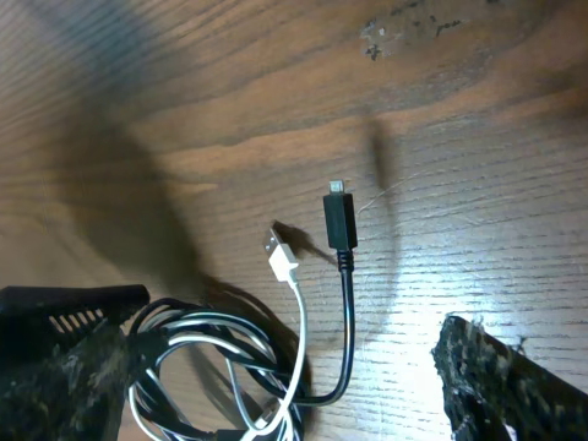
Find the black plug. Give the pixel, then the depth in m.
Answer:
(338, 221), 0.147 m

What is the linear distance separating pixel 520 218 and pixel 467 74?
5.7 centimetres

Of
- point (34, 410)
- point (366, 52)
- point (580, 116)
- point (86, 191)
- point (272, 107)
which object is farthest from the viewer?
point (86, 191)

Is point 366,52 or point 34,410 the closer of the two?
point 34,410

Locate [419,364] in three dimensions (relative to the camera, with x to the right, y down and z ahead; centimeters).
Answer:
(5.9, 6.7, 18.9)

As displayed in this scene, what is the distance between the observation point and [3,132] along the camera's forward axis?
1.042 feet

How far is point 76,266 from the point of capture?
313 millimetres

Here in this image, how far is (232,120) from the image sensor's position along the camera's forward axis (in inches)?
8.05

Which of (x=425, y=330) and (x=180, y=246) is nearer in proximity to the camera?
(x=425, y=330)

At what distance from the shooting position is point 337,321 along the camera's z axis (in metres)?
0.205

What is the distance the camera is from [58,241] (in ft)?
1.042

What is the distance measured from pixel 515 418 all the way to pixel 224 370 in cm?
22.1

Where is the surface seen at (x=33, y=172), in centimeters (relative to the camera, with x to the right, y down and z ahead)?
(-21.1, -3.9, 31.0)

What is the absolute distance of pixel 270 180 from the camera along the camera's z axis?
0.666 ft

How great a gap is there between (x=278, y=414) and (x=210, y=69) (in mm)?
181

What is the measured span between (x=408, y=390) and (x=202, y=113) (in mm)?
176

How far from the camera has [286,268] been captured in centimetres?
19.9

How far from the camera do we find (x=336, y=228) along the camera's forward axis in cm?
14.8
